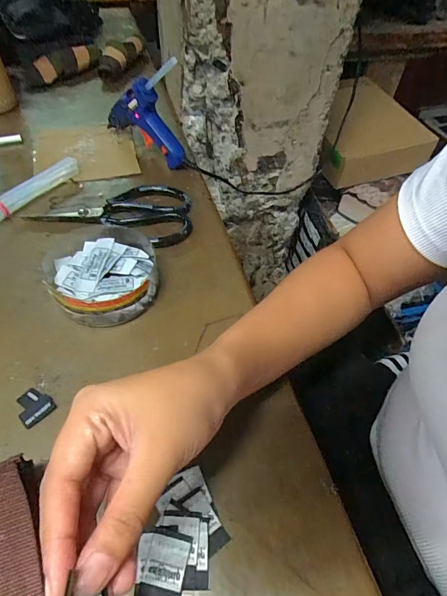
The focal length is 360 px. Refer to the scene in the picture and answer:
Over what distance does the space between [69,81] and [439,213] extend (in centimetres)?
67.4

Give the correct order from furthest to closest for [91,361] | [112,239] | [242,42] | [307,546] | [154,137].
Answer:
[154,137] > [242,42] > [112,239] > [91,361] > [307,546]

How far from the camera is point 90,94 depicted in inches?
25.48

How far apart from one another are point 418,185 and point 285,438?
0.213 meters

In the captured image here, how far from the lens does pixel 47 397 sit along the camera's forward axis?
281 millimetres

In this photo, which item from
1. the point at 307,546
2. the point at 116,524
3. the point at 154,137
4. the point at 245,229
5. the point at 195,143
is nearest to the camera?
the point at 116,524

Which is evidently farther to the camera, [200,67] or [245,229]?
[245,229]

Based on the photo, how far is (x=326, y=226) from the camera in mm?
621

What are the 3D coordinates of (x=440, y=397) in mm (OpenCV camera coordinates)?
(132, 61, 220)

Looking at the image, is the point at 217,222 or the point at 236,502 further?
the point at 217,222

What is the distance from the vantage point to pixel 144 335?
324 mm

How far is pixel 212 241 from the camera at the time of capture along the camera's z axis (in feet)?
1.359

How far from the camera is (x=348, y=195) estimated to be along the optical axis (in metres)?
0.741

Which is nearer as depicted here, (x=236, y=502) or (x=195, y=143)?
(x=236, y=502)

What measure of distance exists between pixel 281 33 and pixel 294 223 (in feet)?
1.048

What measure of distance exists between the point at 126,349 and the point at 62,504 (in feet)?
0.554

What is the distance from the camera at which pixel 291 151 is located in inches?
21.96

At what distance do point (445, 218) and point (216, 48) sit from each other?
0.346 meters

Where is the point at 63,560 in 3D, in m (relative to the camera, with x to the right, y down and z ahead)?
(-0.063, 0.103, 0.142)

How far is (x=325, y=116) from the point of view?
1.725ft

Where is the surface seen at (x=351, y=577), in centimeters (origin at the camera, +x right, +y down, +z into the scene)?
(7.8, 17.1, 22.1)

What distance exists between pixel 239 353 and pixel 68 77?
0.679 metres

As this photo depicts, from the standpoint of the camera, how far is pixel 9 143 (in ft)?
1.676
